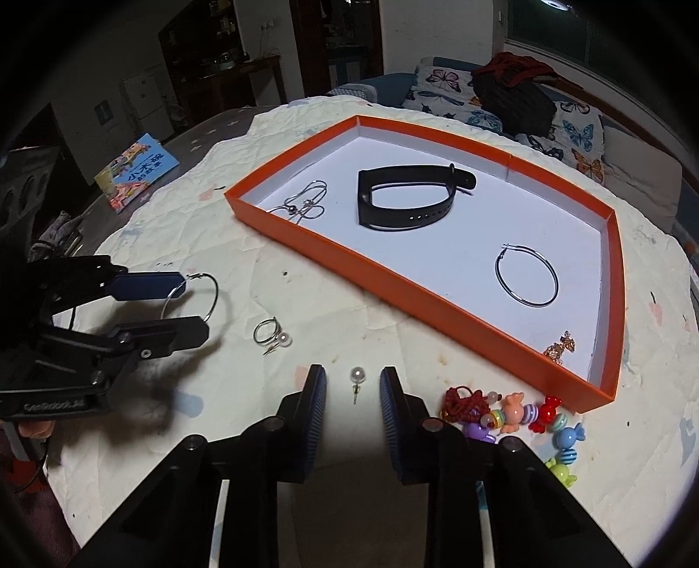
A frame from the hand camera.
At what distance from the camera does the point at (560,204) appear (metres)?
0.178
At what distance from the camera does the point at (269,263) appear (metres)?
0.184
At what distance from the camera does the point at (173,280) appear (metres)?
0.154
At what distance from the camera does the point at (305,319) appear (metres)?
0.153
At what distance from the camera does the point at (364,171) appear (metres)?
0.189
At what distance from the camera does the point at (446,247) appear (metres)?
0.168
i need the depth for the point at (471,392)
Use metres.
0.115
